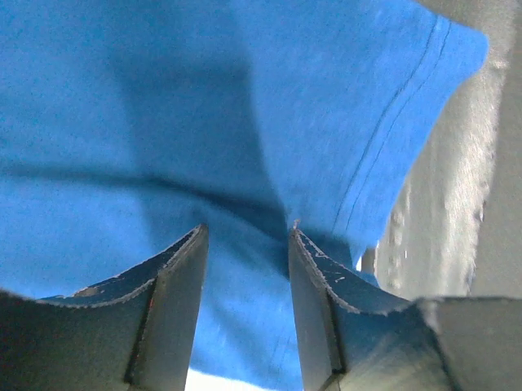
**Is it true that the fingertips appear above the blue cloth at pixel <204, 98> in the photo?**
no

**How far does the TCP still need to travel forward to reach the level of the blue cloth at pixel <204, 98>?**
3.7 cm

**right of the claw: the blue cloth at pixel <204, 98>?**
no

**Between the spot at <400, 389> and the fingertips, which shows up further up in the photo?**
the fingertips

